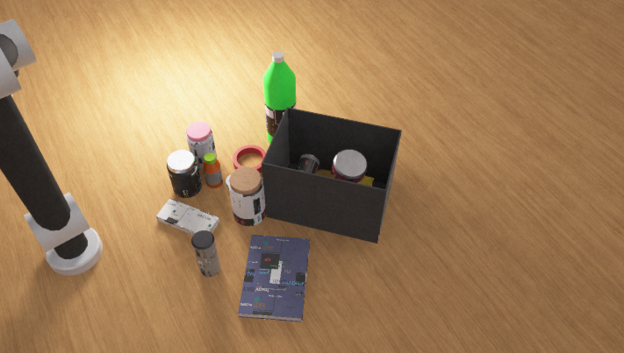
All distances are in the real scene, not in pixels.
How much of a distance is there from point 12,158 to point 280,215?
668mm

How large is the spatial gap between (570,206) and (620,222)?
0.130m

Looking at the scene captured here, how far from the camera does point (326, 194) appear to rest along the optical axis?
1349mm

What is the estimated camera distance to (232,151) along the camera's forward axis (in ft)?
5.389

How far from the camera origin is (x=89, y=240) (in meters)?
1.405

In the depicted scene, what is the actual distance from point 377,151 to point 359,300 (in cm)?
38.7

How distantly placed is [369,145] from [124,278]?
701 millimetres

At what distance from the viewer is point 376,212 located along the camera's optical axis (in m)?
1.348

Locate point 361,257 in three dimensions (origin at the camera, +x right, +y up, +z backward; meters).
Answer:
(0.124, -0.203, -1.421)

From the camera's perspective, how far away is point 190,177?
147.0 cm

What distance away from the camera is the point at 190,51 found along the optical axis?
193.7 cm

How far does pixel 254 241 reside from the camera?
1424mm

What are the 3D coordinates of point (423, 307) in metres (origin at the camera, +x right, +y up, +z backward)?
(0.263, -0.310, -1.335)

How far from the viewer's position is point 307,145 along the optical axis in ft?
5.036

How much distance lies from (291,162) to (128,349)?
65.4cm

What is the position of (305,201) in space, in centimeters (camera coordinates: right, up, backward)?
(-1.5, -6.1, -139.2)

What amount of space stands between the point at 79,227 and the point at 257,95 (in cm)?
72.2

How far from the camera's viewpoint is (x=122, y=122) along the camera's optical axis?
5.633 ft
